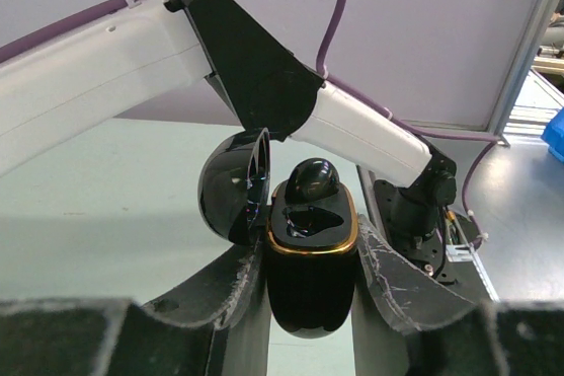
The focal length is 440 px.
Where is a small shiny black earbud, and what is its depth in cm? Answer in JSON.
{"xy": [312, 182], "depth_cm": 12.0}
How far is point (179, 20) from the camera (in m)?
0.261
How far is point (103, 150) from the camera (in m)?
0.667
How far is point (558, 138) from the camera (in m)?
0.793
